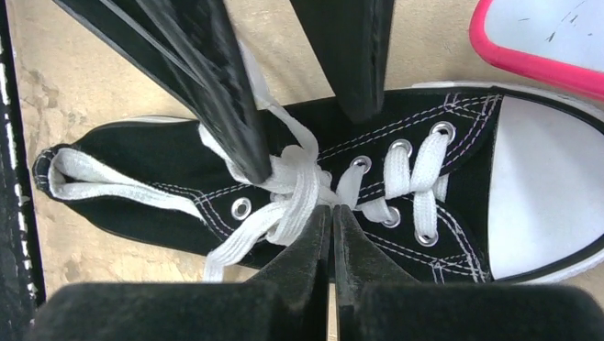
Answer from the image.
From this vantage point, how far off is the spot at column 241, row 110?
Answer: The camera is 9.6 cm from the spot at column 241, row 110.
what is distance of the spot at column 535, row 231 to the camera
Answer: Estimated at 13.5 cm.
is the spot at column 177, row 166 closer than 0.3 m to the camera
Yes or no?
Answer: yes
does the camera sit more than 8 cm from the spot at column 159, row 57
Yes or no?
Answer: yes
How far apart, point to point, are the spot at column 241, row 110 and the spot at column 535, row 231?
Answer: Approximately 11.1 cm.
